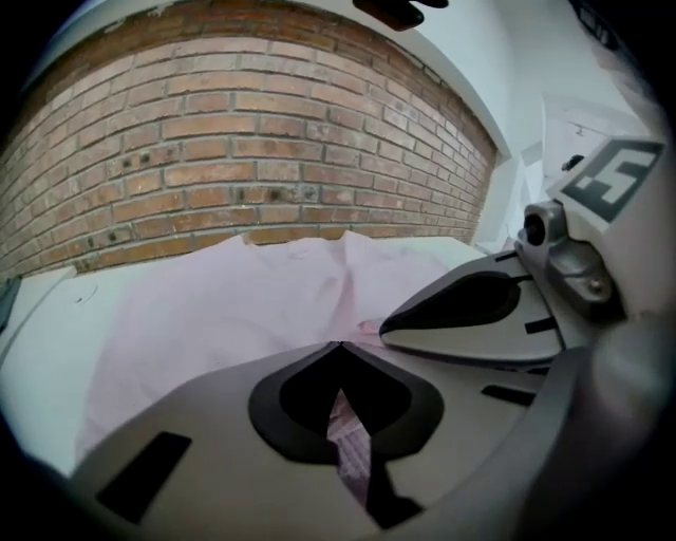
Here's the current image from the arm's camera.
how far the spot at [326, 347] from the spot at [443, 343]
In inches, please.
2.7 in
From the camera, how far is the spot at [443, 343], in inches?
2.5 in
The spot at [434, 332] is how far from the camera, in inches?
2.9 in
How far into the scene is the spot at [390, 333], counting from the camera, in inches?
3.7 in
Depth of the spot at [316, 358] from the viewer, in inches?
3.2 in
Let me know how far beyond the spot at [459, 327] the spot at [326, 347] sits along the viewing direction. In inches, please.
1.2 in
what depth is the spot at [461, 334] at
In inches, please.
2.5 in
